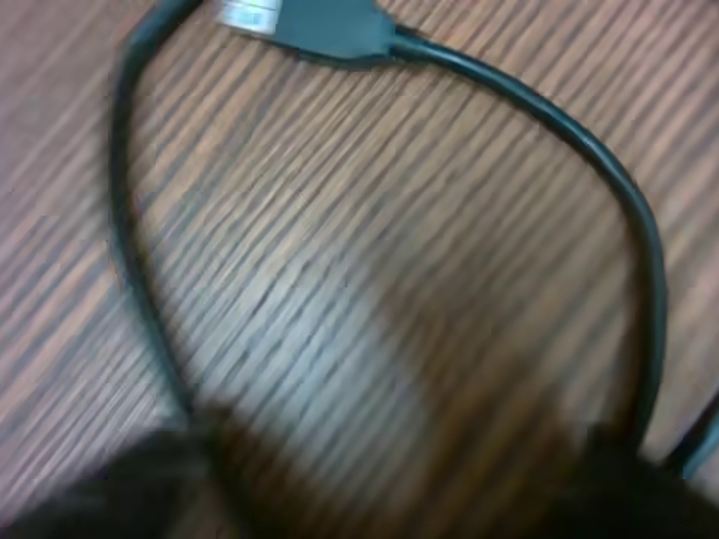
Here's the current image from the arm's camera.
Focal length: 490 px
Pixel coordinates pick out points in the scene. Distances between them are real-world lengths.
line length point 313,264 to point 376,387: 3.2 cm
point 313,264 z distance from camera: 11.4 cm
point 438,195 observed depth: 11.4 cm
viewer distance to point 153,292: 11.8 cm
point 204,336 depth estimate: 11.5 cm
point 376,387 distance to camera: 10.9 cm
